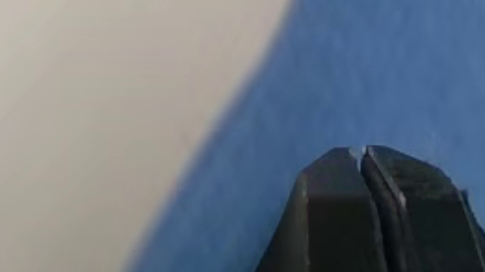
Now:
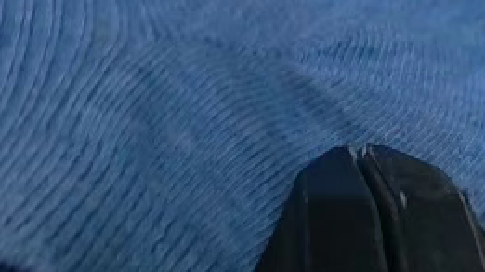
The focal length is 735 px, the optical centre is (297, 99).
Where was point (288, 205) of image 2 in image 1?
on the gripper
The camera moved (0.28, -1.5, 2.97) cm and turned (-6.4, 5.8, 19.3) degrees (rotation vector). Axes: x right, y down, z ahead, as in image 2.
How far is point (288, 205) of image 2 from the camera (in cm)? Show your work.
Match in image 1: it moves with the camera, so can't triangulate
Estimated depth ≈ 7.5 cm
